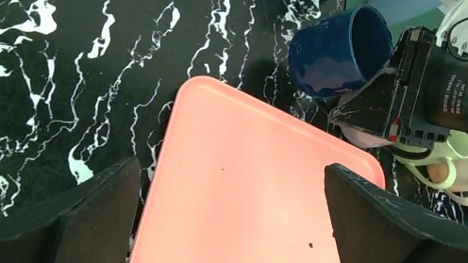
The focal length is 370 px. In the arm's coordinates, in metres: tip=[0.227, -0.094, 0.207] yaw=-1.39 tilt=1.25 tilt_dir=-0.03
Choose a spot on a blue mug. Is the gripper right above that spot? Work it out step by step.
Blue mug: at (335, 55)
Spot straight below the gripper: (112, 210)
Error right in the image ≈ 0.171 m
Error up in the image ≈ 0.151 m
Image right, in the arm's axes = (cos(yaw), sin(yaw)) = (cos(-1.39), sin(-1.39)) = (0.180, -0.984)
Image up, in the arm's axes = (-sin(yaw), cos(yaw)) = (0.984, 0.180)
Move = error right × image right + error up × image up = 0.171 × (0.180, -0.984) + 0.151 × (0.984, 0.180) = (0.179, -0.141) m
Target = tip + move = (0.227, -0.094) + (0.179, -0.141) = (0.406, -0.235) m
Distance to move = √(0.179² + (-0.141)²) = 0.228 m
Lined up (within 0.02 m)? 0.228 ≥ 0.02, so no
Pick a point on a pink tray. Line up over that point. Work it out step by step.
Pink tray: at (234, 243)
Spot straight below the gripper: (112, 210)
Error right in the image ≈ 0.120 m
Error up in the image ≈ -0.024 m
Image right, in the arm's axes = (cos(yaw), sin(yaw)) = (cos(-1.39), sin(-1.39)) = (0.180, -0.984)
Image up, in the arm's axes = (-sin(yaw), cos(yaw)) = (0.984, 0.180)
Move = error right × image right + error up × image up = 0.120 × (0.180, -0.984) + (-0.024) × (0.984, 0.180) = (-0.002, -0.122) m
Target = tip + move = (0.227, -0.094) + (-0.002, -0.122) = (0.225, -0.216) m
Distance to move = √((-0.002)² + (-0.122)²) = 0.122 m
Lined up before the move (within 0.02 m)? 0.122 ≥ 0.02, so no
